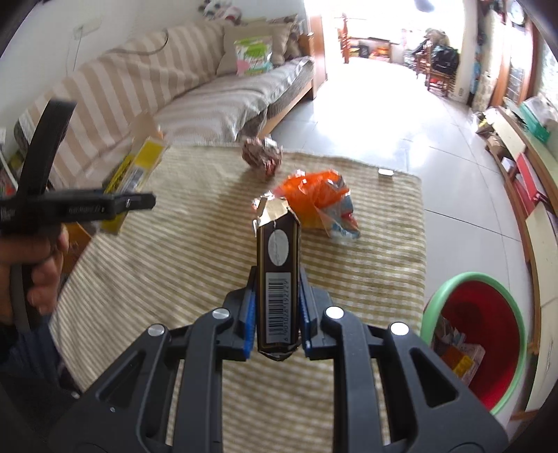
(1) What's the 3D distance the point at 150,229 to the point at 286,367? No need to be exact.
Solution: 28 cm
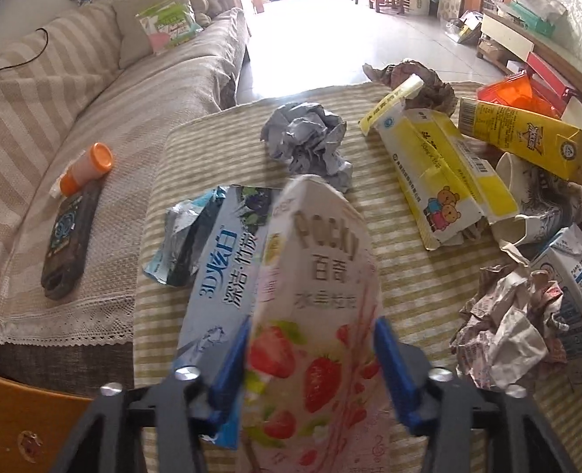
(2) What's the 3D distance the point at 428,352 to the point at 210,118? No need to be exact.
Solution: 31 cm
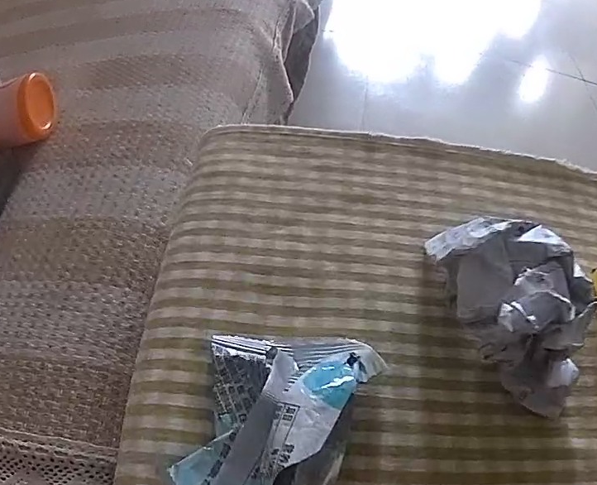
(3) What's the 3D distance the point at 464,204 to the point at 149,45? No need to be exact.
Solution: 38 cm
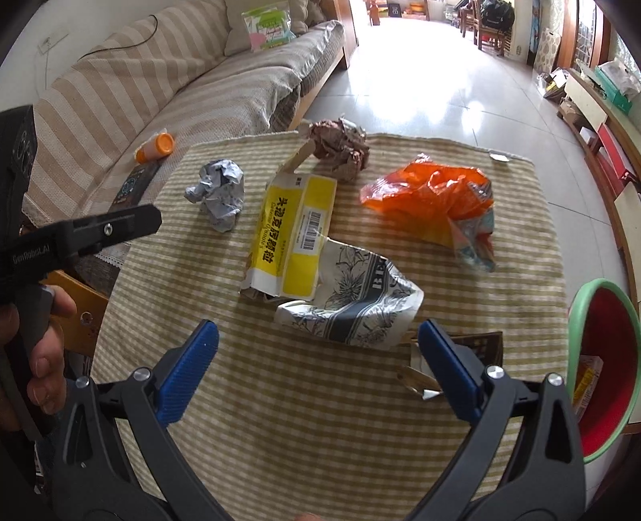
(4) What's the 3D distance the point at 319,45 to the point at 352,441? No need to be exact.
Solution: 129 cm
